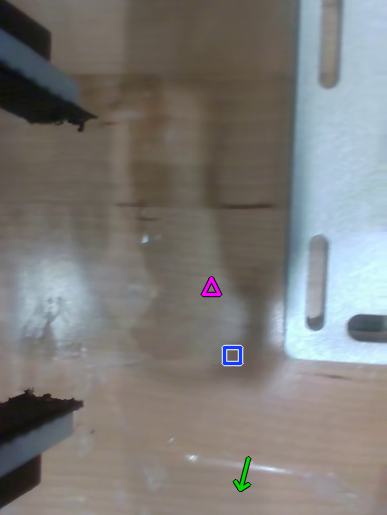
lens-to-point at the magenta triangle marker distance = 0.17 m
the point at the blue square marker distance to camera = 0.18 m
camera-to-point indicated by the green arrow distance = 0.18 m
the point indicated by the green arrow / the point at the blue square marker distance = 0.05 m
